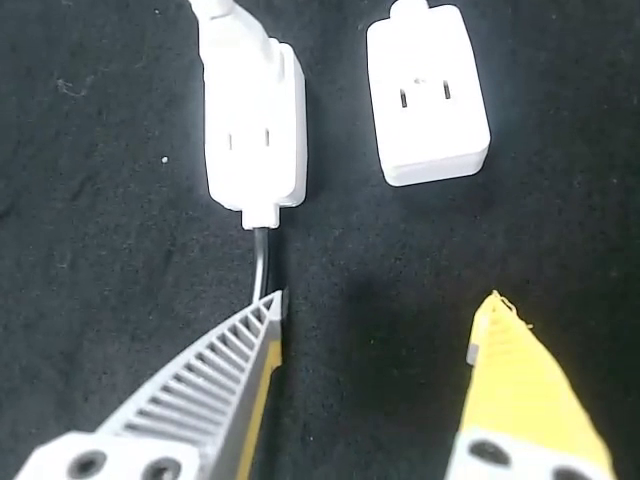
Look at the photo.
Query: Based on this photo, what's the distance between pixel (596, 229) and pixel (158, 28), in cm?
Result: 16.5cm
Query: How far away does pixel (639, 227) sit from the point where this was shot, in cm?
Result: 13.2cm
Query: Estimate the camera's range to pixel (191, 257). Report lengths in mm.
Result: 156mm
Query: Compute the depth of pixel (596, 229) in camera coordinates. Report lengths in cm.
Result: 13.4cm
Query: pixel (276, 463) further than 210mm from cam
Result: No
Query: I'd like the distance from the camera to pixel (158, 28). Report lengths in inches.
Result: 6.8in
